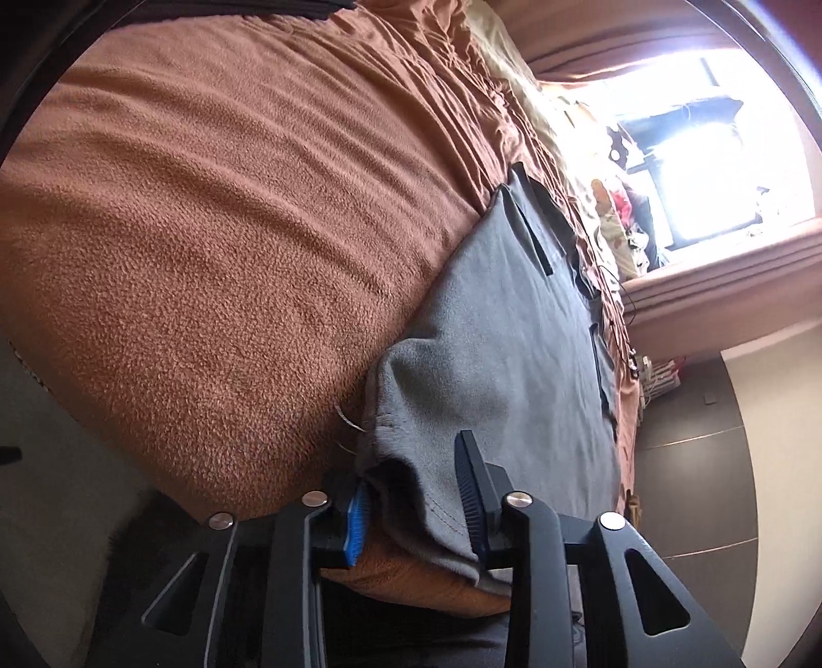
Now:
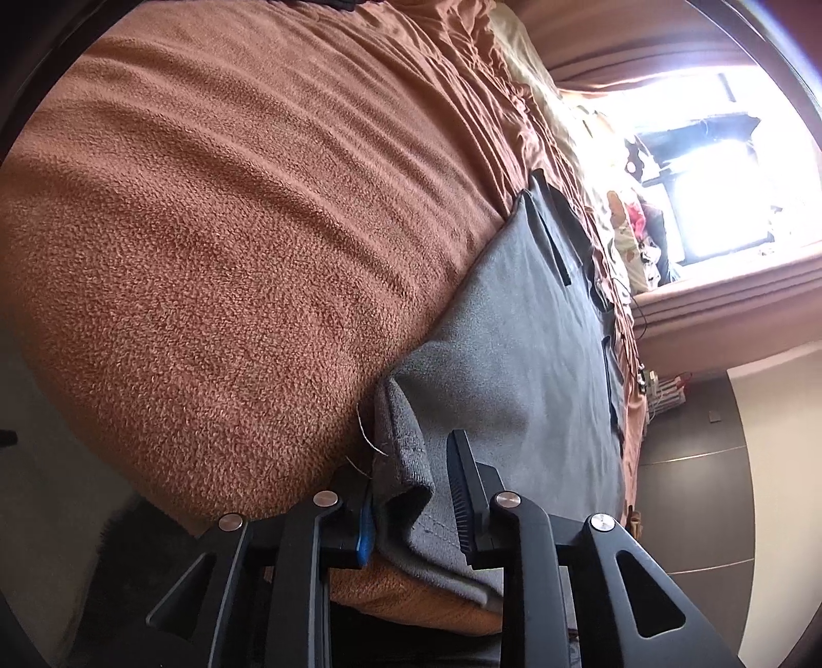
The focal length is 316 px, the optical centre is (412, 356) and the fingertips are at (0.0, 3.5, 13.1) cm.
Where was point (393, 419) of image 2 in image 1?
[377, 399]
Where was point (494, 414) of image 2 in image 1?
[477, 399]
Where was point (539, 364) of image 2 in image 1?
[519, 352]
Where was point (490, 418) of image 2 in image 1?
[474, 402]
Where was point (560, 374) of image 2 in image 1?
[542, 360]
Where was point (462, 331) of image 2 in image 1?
[439, 323]
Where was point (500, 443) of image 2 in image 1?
[483, 427]
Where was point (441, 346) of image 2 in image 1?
[422, 337]
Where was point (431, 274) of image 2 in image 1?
[406, 272]
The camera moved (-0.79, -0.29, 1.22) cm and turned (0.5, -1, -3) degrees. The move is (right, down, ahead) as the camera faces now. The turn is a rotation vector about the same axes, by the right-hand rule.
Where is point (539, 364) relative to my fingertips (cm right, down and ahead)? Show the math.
Same point in image 1: (519, 352)
Lens distortion: too large to triangulate
Depth by eye ≈ 22.9 cm
Right of the camera ≈ 9.7 cm
Down from the camera ≈ 0.6 cm
From the fingertips = (right, down, depth) − fingertips = (9.7, 0.6, 22.9) − (0.0, 3.5, 13.1) = (9.7, -2.9, 9.8) cm
If I closed now, would that point be between the fingertips? no
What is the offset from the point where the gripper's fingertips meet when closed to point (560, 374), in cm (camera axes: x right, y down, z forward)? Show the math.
Same point in image 1: (542, 360)
Lens distortion: too large to triangulate
Depth by eye ≈ 27.1 cm
Right of the camera ≈ 13.7 cm
Down from the camera ≈ 1.7 cm
From the fingertips = (right, down, depth) − fingertips = (13.7, 1.7, 27.1) − (0.0, 3.5, 13.1) = (13.7, -1.8, 14.0) cm
If I closed now, would that point be between the fingertips? no
